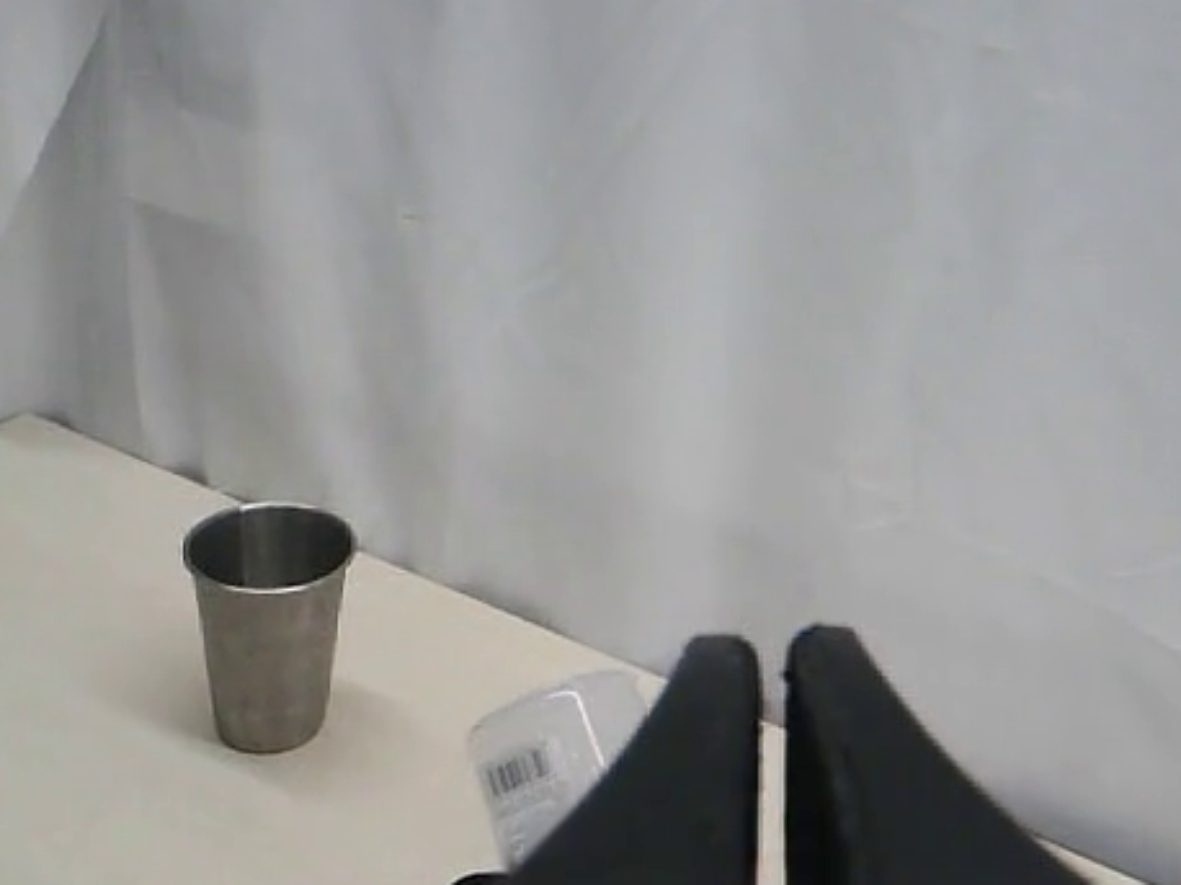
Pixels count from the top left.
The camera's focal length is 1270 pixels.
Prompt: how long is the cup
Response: approx. 143 mm

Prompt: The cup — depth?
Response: approx. 746 mm

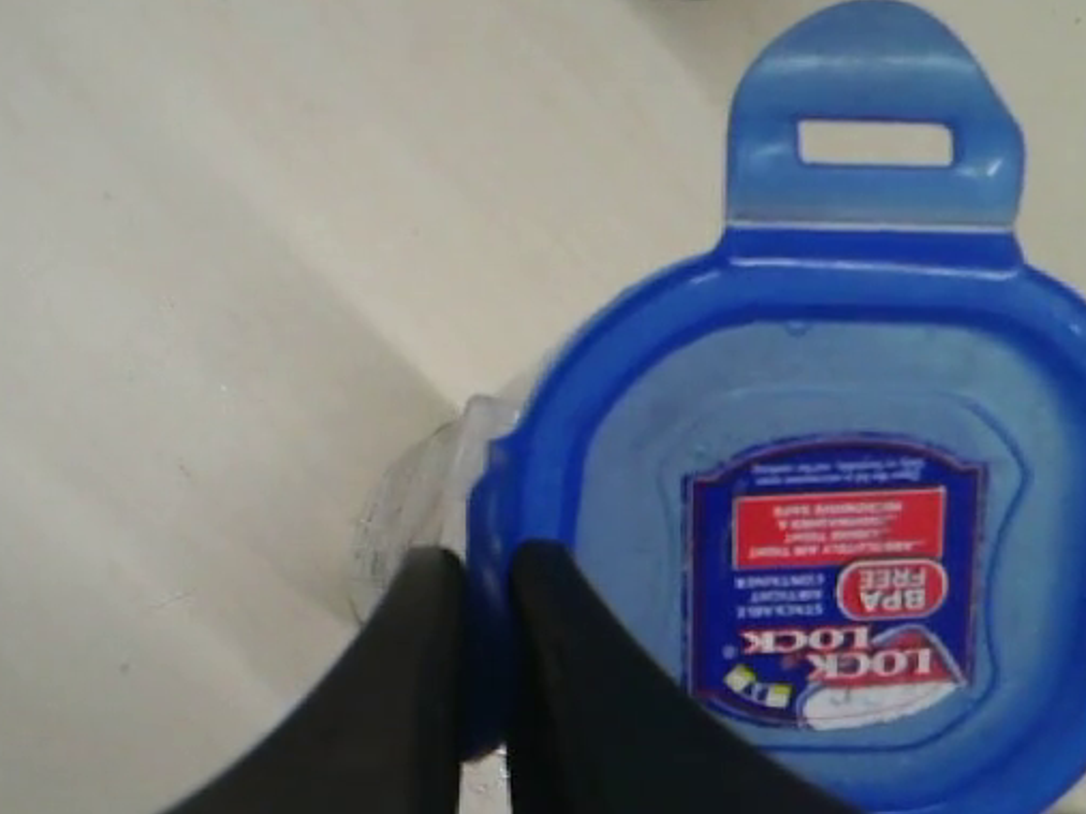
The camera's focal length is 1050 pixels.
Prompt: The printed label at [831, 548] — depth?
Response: approx. 124 mm

